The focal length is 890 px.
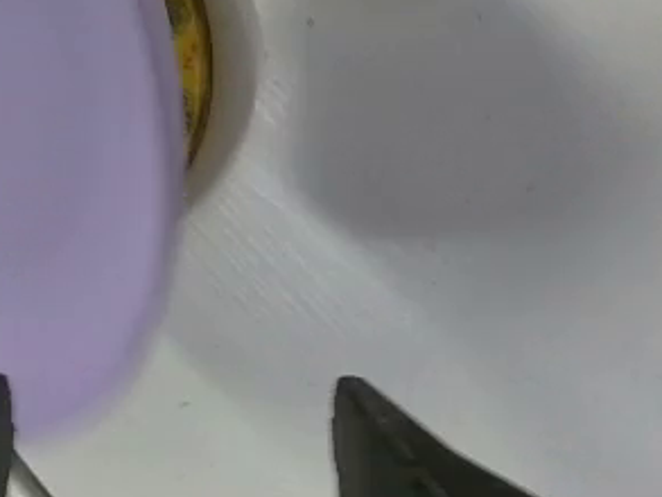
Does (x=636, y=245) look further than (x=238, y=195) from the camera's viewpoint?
No

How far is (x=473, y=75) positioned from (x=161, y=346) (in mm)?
183

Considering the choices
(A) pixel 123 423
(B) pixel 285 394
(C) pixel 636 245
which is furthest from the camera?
(A) pixel 123 423

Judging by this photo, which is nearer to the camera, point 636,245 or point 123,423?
point 636,245

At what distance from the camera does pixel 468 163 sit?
0.33 meters

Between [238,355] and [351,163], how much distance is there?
3.95 inches

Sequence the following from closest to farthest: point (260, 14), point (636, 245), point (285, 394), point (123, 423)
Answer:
1. point (636, 245)
2. point (260, 14)
3. point (285, 394)
4. point (123, 423)

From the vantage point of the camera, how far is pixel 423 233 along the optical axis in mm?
339

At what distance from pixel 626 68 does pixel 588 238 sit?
0.06 m

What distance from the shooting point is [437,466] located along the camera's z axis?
10.3 cm

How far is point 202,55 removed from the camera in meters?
0.36

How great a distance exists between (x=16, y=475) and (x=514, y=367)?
11.04 inches

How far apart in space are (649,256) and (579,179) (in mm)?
34

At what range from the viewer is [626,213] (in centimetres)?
30.9

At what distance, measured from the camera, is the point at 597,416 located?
12.75 inches

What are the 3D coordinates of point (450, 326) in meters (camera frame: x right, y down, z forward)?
(0.044, 0.029, 0.341)

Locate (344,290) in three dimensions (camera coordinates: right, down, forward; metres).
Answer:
(0.005, 0.017, 0.357)

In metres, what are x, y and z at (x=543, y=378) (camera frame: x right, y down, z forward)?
(0.075, 0.047, 0.329)

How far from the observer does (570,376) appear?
1.068 ft

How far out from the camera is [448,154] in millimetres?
330

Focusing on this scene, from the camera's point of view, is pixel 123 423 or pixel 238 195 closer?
pixel 238 195

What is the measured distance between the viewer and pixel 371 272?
13.83 inches

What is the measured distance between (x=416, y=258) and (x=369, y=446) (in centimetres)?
22.9
